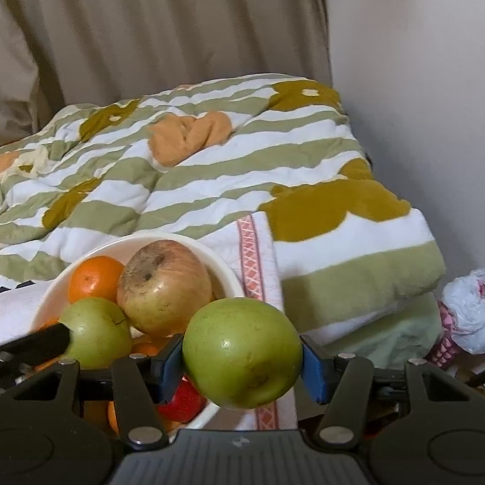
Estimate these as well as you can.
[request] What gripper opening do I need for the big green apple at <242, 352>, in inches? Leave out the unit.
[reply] 1.8
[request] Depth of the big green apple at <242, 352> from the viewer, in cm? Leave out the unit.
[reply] 10.8
